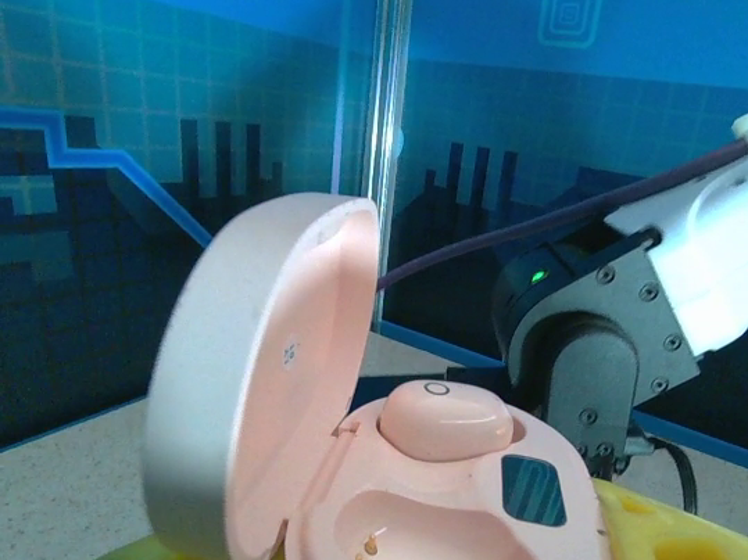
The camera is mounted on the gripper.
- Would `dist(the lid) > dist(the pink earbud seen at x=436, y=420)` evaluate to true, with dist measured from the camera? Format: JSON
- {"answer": "no"}
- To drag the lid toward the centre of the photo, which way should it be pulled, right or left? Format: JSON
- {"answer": "right"}
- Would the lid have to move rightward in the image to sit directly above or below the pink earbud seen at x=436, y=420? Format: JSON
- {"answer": "yes"}
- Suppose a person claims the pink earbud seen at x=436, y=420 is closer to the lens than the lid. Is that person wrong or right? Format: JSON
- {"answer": "wrong"}
